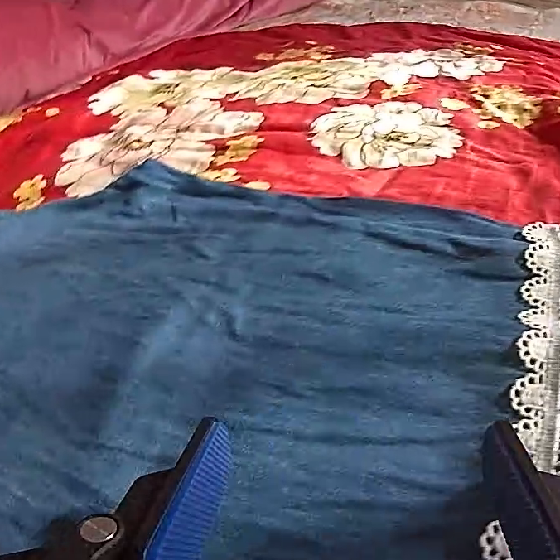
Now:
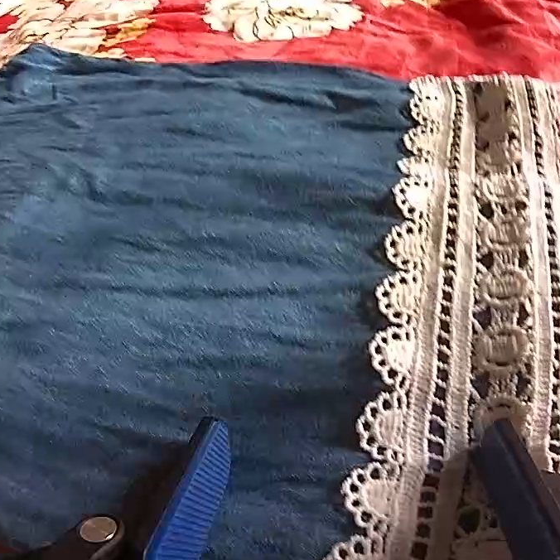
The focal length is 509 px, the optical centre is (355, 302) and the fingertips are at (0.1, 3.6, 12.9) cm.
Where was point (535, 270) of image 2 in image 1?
out of view
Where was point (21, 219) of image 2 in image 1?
[158, 350]
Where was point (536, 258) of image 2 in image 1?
out of view
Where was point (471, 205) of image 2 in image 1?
out of view
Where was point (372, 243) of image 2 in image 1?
[498, 394]
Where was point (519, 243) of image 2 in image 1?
out of view
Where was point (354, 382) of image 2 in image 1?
[482, 510]
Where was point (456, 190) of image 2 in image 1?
out of view
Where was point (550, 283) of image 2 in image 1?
out of view
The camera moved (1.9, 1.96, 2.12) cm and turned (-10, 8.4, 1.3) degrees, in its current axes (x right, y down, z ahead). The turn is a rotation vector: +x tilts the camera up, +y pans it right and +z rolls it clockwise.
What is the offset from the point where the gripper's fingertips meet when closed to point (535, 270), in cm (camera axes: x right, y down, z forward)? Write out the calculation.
Same point in image 1: out of view, so can't triangulate
Depth by eye ≈ 13.8 cm
Right of the camera ≈ 5.1 cm
Down from the camera ≈ -0.9 cm
Offset = (right, down, depth) - fingertips = (5.1, -0.9, 13.8) - (0.1, 3.6, 12.9) = (5.0, -4.5, 0.9) cm
Between the fingers? no
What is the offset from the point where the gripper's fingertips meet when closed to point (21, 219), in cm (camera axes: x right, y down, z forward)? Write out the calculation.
Same point in image 1: (158, 350)
Lens distortion: too large to triangulate
Depth by eye ≈ 15.9 cm
Right of the camera ≈ -12.5 cm
Down from the camera ≈ -3.1 cm
Offset = (right, down, depth) - fingertips = (-12.5, -3.1, 15.9) - (0.1, 3.6, 12.9) = (-12.6, -6.7, 3.0) cm
Between the fingers? no
